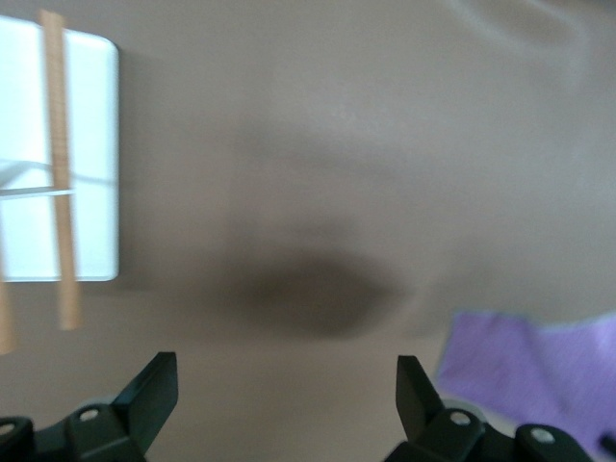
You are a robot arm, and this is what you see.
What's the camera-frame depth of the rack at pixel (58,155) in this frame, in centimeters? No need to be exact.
It's about 27 cm away.
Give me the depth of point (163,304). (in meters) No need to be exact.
Its depth is about 0.44 m.
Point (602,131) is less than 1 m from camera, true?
yes
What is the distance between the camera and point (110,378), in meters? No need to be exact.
I'd estimate 0.45 m.
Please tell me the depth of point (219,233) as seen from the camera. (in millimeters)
Approximately 436 mm.
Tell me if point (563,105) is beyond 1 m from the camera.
no
